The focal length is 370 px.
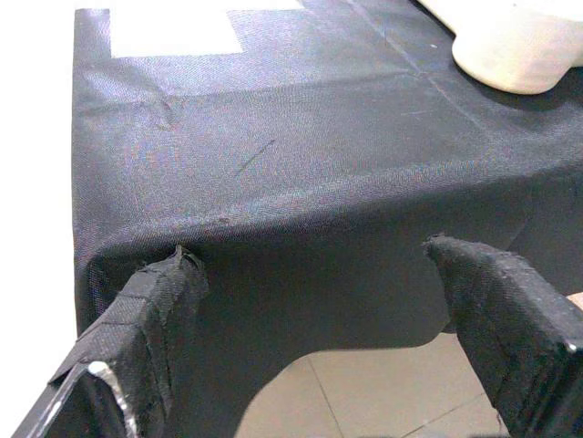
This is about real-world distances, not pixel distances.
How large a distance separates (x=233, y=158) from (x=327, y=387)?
75.7 centimetres

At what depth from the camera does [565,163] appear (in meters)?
0.172

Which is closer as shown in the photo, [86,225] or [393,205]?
[86,225]

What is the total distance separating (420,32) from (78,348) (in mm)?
260

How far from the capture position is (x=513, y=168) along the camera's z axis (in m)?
0.166

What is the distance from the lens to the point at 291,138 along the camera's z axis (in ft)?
0.513

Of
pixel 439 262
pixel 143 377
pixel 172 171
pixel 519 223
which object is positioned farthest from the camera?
pixel 519 223

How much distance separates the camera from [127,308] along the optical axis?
0.069m

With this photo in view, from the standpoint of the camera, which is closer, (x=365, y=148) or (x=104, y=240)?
(x=104, y=240)

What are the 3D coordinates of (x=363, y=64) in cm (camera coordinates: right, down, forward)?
(3.7, -8.8, 20.7)

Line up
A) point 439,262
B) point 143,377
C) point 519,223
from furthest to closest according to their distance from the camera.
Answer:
point 519,223 > point 439,262 > point 143,377

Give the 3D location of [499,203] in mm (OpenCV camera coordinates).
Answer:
(89, -7, 162)

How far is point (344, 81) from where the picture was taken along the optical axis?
0.631 ft

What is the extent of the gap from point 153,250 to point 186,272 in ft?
0.074

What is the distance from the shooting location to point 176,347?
0.265 ft

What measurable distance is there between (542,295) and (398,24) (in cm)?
23.0

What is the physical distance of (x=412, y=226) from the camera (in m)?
0.149

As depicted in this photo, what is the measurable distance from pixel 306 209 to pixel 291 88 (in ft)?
0.258

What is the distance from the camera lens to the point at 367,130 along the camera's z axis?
0.552 feet

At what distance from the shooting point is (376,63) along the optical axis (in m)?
0.210

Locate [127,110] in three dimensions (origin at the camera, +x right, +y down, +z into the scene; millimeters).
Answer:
(-70, -46, 152)

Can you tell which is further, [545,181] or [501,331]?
[545,181]
